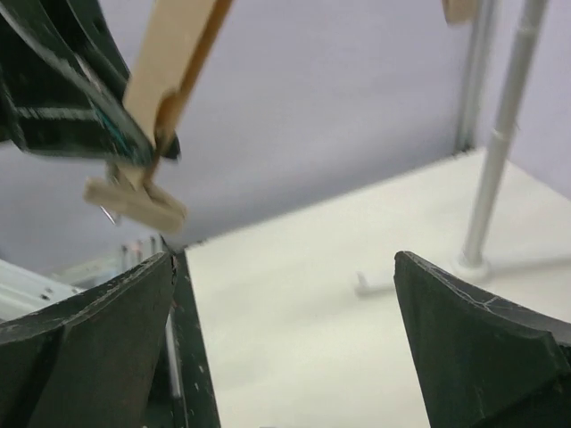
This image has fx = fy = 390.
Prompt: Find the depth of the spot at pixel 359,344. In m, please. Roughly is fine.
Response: 0.55 m

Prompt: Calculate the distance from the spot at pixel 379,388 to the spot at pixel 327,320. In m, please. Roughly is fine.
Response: 0.12 m

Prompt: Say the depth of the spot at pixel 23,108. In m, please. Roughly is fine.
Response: 0.20 m

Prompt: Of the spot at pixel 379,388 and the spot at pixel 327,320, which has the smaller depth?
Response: the spot at pixel 379,388

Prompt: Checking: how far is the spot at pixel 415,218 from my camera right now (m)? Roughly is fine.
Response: 0.73 m

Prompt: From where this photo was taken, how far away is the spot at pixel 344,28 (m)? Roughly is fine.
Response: 0.68 m

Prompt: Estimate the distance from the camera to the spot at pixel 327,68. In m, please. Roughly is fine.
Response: 0.71 m

